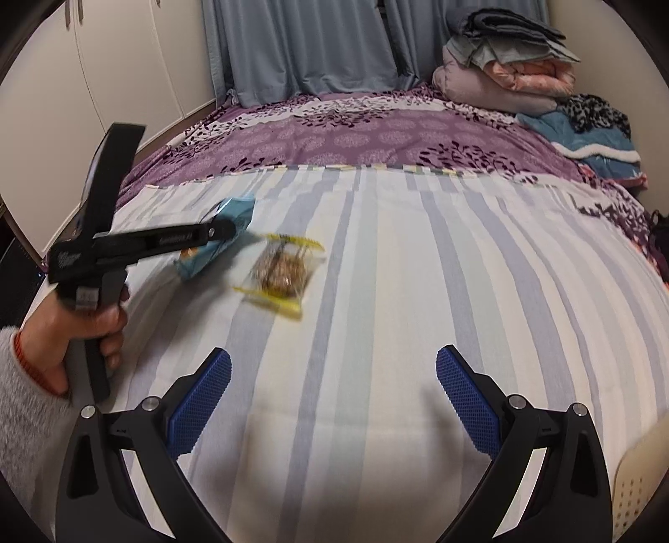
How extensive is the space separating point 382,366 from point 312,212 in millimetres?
200

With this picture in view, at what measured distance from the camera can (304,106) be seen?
0.900 meters

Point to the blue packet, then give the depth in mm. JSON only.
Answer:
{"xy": [236, 211], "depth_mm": 234}

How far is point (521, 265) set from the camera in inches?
7.65

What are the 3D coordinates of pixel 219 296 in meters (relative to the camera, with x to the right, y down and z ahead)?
(-0.100, 0.019, 0.210)

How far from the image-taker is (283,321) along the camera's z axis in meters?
0.185

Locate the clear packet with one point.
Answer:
[284,272]

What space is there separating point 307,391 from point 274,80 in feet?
4.507

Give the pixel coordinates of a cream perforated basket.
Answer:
[640,480]

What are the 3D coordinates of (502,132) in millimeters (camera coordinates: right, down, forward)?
(554, -470, 614)

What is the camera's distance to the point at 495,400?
6.6cm

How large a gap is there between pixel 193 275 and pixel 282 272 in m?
0.100

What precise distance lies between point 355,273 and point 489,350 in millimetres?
121

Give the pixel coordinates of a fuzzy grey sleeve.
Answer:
(26, 414)

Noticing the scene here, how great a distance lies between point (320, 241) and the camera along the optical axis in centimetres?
24.9

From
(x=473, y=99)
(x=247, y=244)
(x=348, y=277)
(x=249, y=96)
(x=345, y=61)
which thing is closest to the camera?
(x=348, y=277)

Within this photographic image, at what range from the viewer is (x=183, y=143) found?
85.2 cm

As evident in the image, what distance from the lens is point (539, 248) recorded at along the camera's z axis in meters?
0.209

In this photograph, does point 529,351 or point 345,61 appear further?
point 345,61

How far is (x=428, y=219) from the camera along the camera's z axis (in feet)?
0.860

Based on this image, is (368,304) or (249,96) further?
(249,96)
